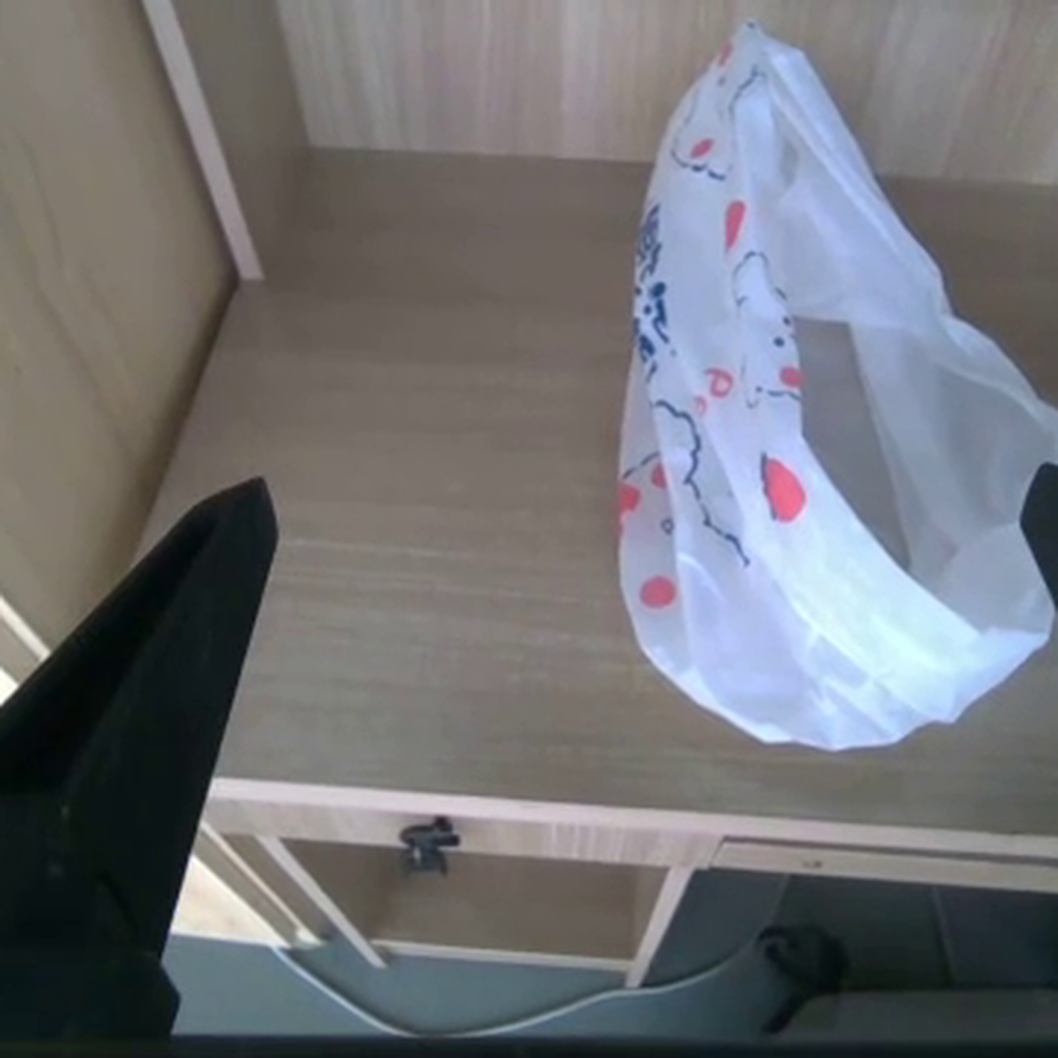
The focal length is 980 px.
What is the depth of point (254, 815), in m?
0.51
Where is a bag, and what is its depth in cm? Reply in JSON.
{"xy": [827, 636], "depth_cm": 40.1}
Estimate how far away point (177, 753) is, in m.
0.10
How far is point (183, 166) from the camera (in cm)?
54.0
